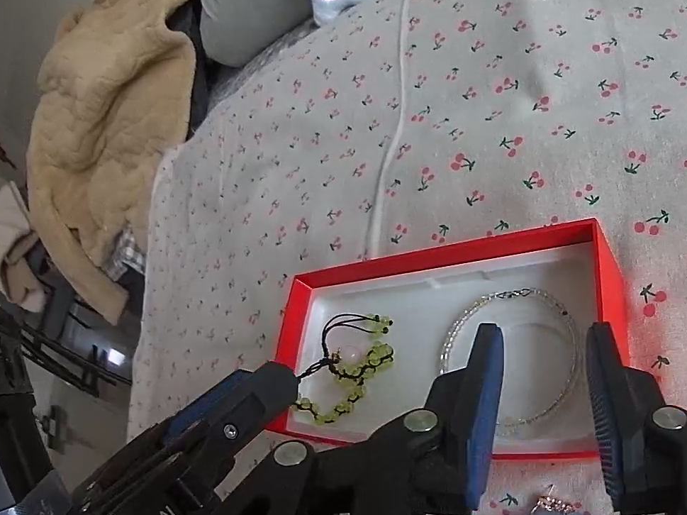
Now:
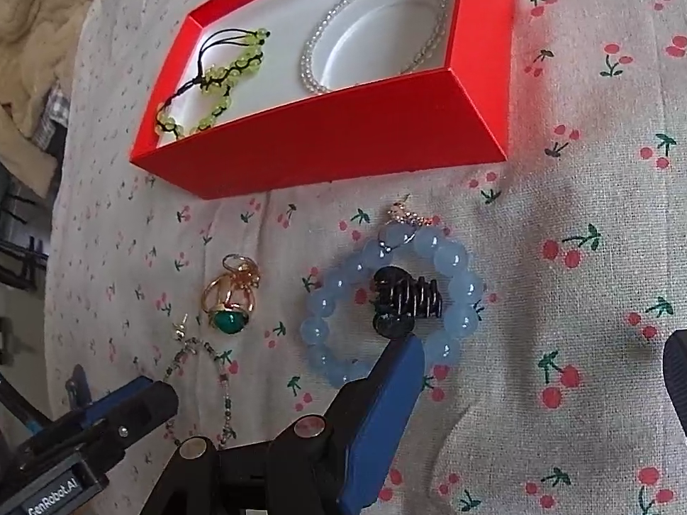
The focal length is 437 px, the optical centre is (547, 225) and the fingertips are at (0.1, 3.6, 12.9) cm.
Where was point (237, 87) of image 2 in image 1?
[371, 379]
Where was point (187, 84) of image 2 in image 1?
[316, 364]
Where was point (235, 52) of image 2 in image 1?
[361, 340]
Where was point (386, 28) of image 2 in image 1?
[520, 352]
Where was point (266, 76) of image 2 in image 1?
[402, 376]
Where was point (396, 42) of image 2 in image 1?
[534, 372]
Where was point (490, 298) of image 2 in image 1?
out of view
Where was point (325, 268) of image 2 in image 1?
out of view
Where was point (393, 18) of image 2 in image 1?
[525, 341]
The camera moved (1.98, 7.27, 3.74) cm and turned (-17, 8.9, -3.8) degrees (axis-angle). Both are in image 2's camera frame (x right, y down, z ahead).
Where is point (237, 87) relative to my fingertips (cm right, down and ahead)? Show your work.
Match in image 1: (371, 379)
Lens distortion: too large to triangulate
Depth by eye ≈ 15.4 cm
Right of the camera ≈ -14.1 cm
Down from the camera ≈ -6.3 cm
Offset = (right, down, depth) - fingertips = (-14.1, -6.3, 15.4) - (0.1, 3.6, 12.9) = (-14.2, -9.9, 2.5) cm
Would closing now pinch that exact spot? no
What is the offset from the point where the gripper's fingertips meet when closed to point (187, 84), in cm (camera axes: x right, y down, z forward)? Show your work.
Match in image 1: (316, 364)
Lens distortion: too large to triangulate
Depth by eye ≈ 14.6 cm
Right of the camera ≈ -17.1 cm
Down from the camera ≈ -6.7 cm
Offset = (right, down, depth) - fingertips = (-17.1, -6.7, 14.6) - (0.1, 3.6, 12.9) = (-17.2, -10.3, 1.7) cm
Would closing now pinch that exact spot? no
